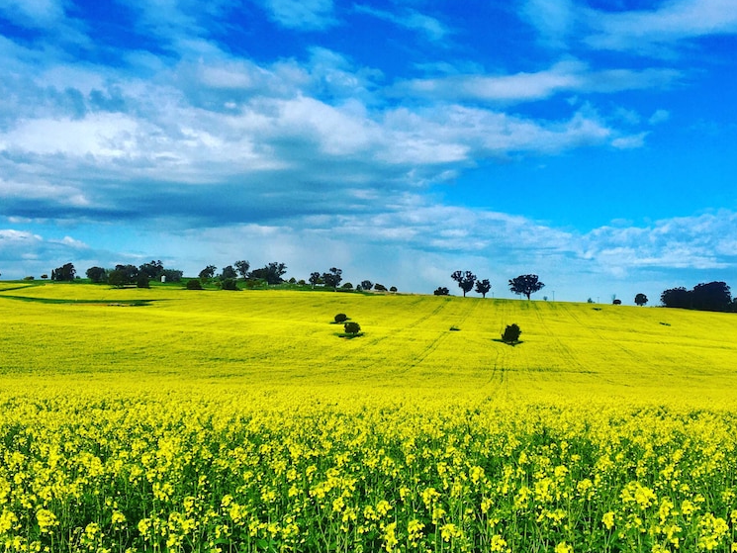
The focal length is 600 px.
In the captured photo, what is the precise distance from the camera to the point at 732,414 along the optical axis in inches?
1183

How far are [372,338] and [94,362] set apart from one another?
29.3 meters

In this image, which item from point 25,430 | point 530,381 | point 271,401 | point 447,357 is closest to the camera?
point 25,430

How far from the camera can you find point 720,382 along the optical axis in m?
53.1

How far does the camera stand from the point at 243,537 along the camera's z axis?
31.6 ft

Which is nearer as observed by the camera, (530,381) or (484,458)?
(484,458)

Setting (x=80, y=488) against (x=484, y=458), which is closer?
(x=80, y=488)

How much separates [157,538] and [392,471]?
5.52 metres

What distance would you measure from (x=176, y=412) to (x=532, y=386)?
3091cm

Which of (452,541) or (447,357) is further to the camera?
(447,357)

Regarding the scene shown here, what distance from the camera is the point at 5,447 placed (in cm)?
1772

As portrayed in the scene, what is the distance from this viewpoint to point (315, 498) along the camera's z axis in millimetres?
12842

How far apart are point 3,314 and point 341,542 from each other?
254 feet

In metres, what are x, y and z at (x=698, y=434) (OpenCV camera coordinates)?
(11.81, 5.67, 21.54)

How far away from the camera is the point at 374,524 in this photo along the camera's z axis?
9.20 meters

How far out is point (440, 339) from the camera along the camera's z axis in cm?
6950

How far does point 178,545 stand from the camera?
8.98 meters

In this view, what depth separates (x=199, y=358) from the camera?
2112 inches

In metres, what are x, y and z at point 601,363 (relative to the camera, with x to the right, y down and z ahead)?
(23.47, 8.78, 60.62)

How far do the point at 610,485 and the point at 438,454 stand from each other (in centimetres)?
410

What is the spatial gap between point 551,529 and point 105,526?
8.77 meters

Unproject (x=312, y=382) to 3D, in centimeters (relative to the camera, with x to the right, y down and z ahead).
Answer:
(-435, 819, 4654)

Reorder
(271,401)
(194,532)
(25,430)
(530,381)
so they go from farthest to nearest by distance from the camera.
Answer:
1. (530,381)
2. (271,401)
3. (25,430)
4. (194,532)
